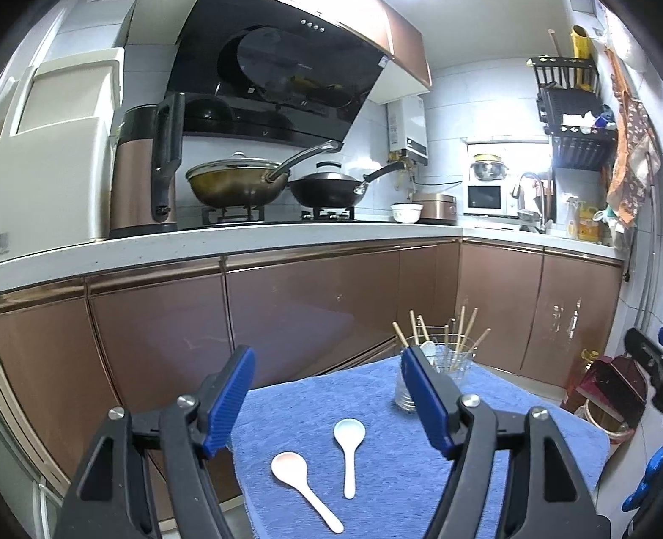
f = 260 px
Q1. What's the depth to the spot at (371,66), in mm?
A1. Depth: 899 millimetres.

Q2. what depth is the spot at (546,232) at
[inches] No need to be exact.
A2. The camera is 47 inches from the spot at (546,232).

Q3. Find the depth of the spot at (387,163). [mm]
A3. Roughly 1619 millimetres.

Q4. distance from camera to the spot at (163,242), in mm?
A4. Around 349 millimetres.

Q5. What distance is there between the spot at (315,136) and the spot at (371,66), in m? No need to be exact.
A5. 0.45 metres or so.

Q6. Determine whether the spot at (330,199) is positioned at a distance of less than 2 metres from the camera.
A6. Yes.

